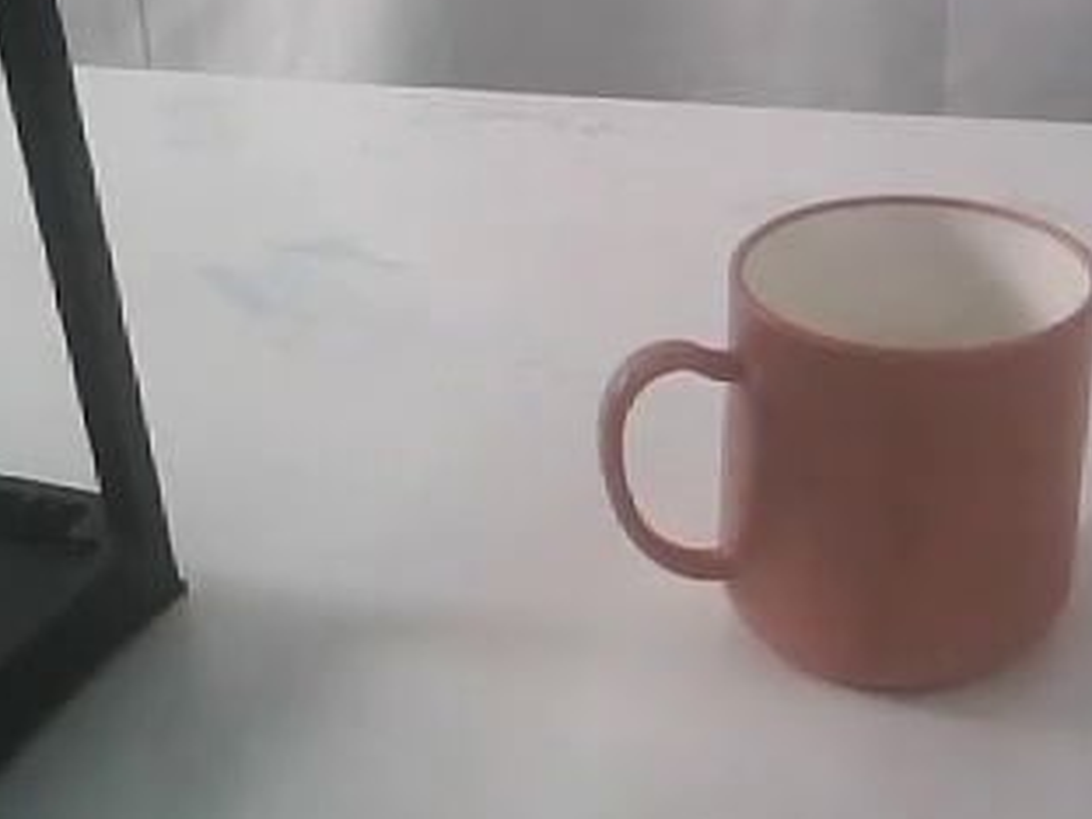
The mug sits 0.366 meters from the camera.
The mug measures 0.108 meters across.
